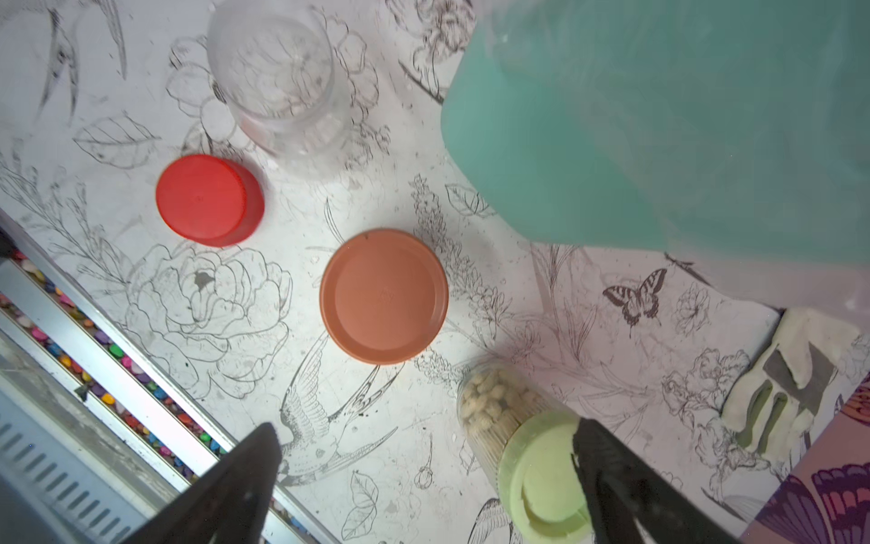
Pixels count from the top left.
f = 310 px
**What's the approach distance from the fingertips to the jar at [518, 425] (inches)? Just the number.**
3.3

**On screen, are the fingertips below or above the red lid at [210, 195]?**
below

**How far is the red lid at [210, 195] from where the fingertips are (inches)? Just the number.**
9.9

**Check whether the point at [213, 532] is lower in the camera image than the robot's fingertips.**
yes

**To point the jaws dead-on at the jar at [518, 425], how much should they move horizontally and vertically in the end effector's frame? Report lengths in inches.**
right by 2.5, down by 4.0

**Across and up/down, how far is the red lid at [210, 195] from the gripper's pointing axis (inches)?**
left by 6.9, up by 1.0

